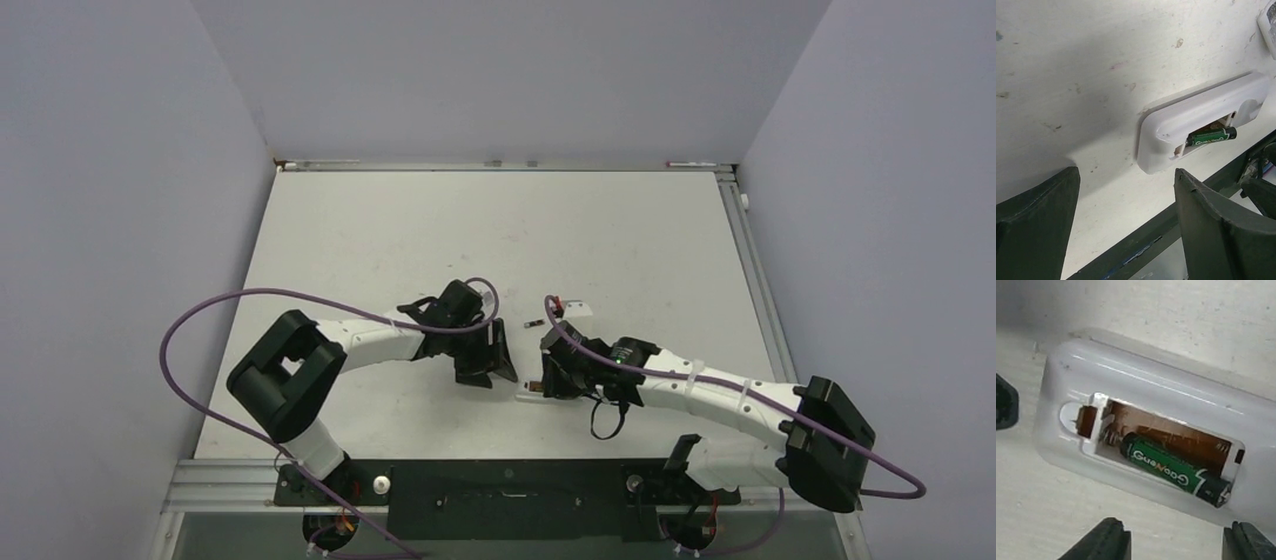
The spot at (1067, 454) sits 19.3 cm from the camera.
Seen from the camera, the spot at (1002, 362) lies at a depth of 21.4 cm.
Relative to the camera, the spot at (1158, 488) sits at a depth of 18.8 cm.
